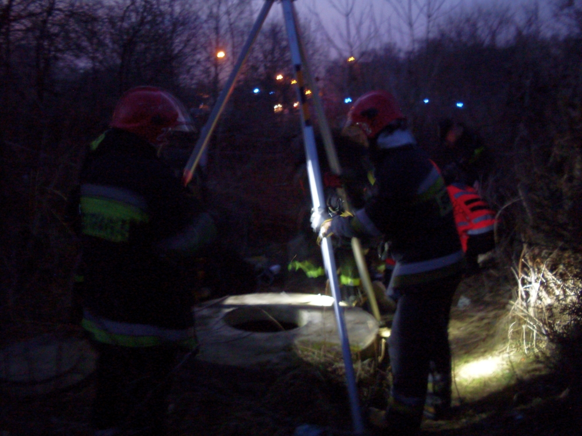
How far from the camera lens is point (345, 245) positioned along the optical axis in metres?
4.80

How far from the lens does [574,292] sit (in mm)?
3391

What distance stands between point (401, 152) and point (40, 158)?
318 cm

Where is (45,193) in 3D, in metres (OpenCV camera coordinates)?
(-2.13, -0.21, 4.39)

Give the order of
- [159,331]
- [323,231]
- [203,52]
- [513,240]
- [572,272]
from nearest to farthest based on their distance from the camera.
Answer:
[159,331], [323,231], [572,272], [513,240], [203,52]

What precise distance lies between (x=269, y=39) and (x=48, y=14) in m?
5.57

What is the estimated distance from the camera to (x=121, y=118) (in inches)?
88.7

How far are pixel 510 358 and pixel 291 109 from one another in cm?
820

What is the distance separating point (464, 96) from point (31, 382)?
1178 centimetres

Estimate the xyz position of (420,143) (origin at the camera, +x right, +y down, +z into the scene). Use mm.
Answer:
(2256, -1292, 8805)

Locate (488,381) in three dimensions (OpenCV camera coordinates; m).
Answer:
(1.38, 1.14, 3.53)

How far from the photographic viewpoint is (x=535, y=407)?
293 centimetres

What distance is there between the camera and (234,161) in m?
9.63

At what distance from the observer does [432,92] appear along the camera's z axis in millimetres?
10430

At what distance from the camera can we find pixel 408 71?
394 inches

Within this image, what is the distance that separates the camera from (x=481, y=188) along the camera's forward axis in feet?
19.2

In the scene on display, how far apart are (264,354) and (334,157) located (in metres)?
1.43

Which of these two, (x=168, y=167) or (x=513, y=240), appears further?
(x=513, y=240)

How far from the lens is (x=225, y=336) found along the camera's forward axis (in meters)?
3.72

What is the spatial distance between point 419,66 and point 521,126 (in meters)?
5.65

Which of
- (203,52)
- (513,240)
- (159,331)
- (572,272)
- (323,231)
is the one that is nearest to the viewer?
(159,331)

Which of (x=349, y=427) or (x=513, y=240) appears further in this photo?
(x=513, y=240)
